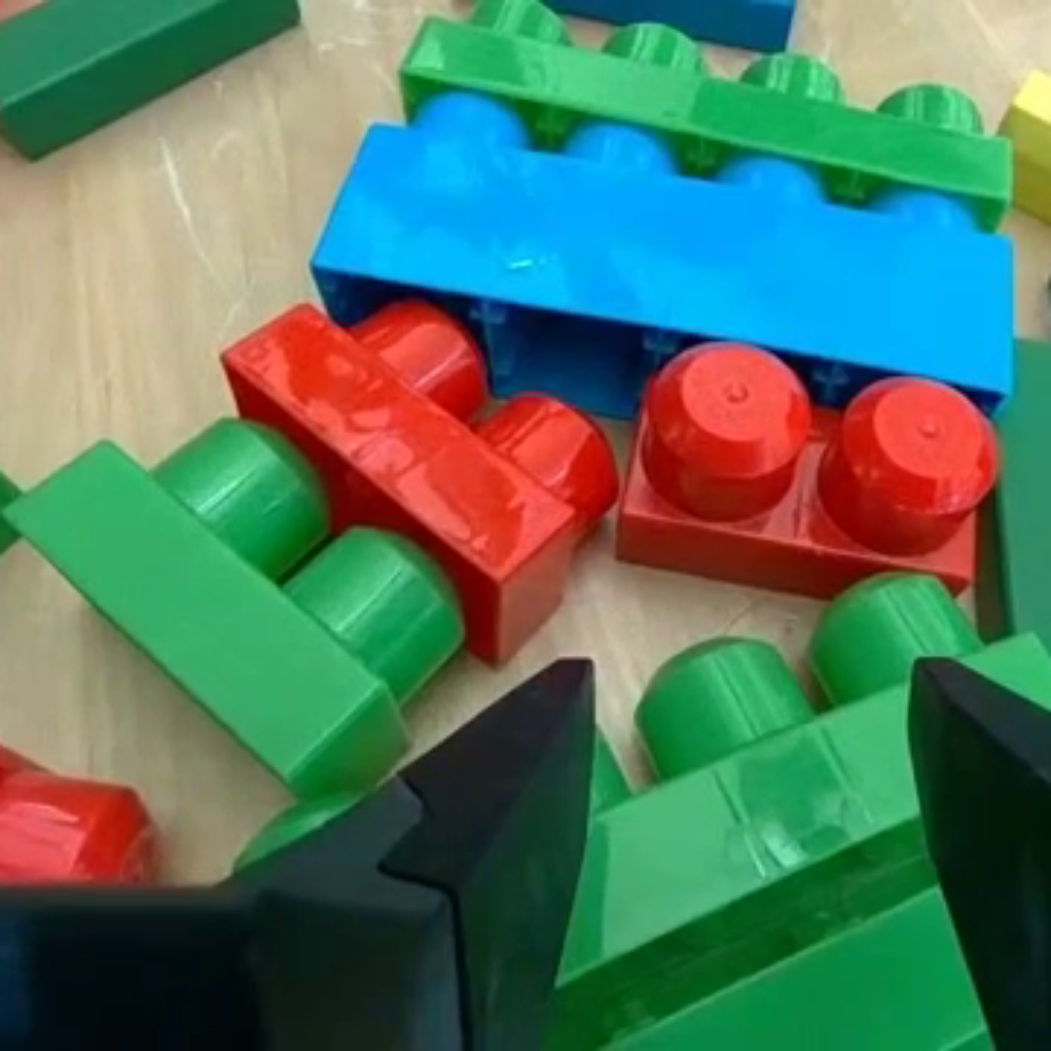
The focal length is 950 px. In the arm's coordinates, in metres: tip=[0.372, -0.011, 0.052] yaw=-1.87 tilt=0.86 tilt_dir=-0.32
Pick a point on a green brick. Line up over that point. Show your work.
Green brick: at (848, 804)
Where the gripper would land: (735, 763)
Offset right in the image ≈ 0.016 m
Offset up in the image ≈ -0.005 m
Image right, in the arm's axes = (cos(yaw), sin(yaw)) = (cos(-1.87), sin(-1.87)) = (-0.295, -0.956)
Image up, in the arm's axes = (-sin(yaw), cos(yaw)) = (0.956, -0.295)
Move = offset right * image right + offset up * image up = 0.016 * (-0.295, -0.956) + (-0.005) * (0.956, -0.295) = (-0.009, -0.014) m
New position = tip + move = (0.372, -0.011) + (-0.009, -0.014) = (0.363, -0.025) m
Length of the move = sqrt((-0.009)^2 + (-0.014)^2) = 0.017 m
Already lined up (within 0.02 m)? 0.017 < 0.02, so yes
